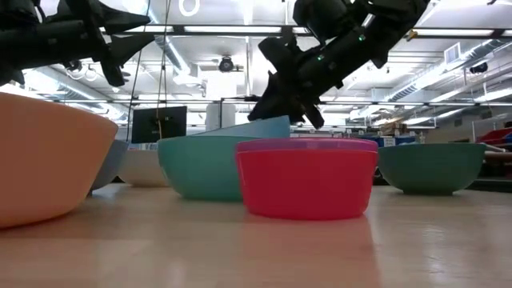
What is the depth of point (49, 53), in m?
0.39
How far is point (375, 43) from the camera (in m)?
0.36
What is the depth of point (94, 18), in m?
0.38
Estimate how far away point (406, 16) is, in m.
0.35
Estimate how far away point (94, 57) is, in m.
0.42
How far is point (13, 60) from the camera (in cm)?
37.1
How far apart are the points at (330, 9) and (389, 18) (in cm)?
8.0
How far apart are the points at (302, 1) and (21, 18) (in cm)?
41.6
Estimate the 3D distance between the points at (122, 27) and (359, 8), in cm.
35.5
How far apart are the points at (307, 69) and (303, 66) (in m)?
0.009
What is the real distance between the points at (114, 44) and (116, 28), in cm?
6.1
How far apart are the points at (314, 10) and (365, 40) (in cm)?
8.5
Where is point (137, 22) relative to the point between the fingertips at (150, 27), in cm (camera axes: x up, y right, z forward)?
-0.5, -0.7, -3.2
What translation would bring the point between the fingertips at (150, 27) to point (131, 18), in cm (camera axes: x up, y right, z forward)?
-0.2, -1.5, -3.5
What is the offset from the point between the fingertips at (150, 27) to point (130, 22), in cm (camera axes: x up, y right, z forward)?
-1.1, -1.5, -4.1
